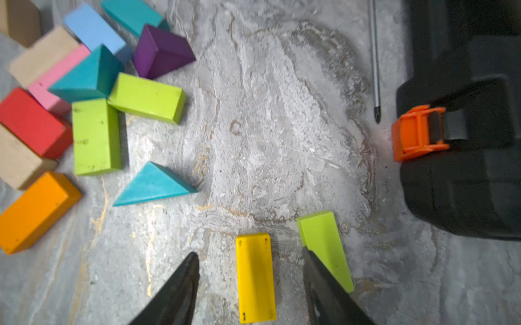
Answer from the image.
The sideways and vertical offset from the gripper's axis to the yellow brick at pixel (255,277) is 0.2 centimetres to the right and 5.6 centimetres down.
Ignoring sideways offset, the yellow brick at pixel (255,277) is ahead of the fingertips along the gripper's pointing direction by 2.8 centimetres.
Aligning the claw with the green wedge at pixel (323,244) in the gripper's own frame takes 5.9 centimetres to the right and 4.0 centimetres down.
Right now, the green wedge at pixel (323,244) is 8.4 centimetres from the gripper tips.
